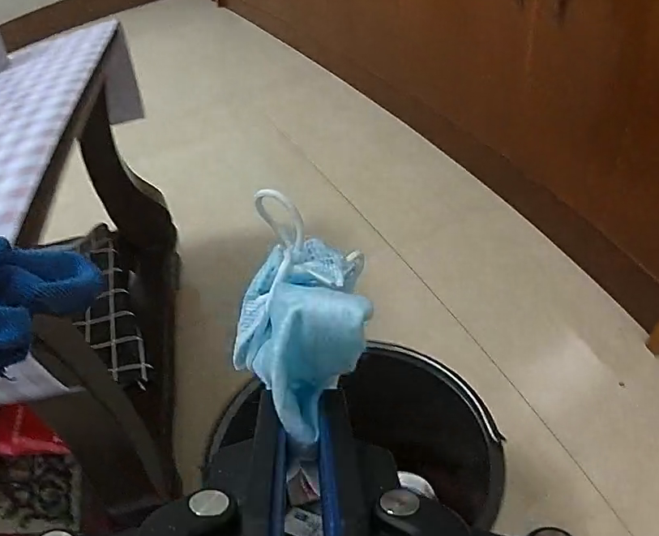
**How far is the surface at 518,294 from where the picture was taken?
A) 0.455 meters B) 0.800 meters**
B)

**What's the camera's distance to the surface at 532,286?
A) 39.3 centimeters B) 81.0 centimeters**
B)

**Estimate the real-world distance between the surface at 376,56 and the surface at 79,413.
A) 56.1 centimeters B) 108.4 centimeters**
B)

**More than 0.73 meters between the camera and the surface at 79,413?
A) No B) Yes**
A)

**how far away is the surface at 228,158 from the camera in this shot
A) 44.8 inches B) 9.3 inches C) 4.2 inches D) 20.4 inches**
A)

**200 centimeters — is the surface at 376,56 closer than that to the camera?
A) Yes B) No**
A)

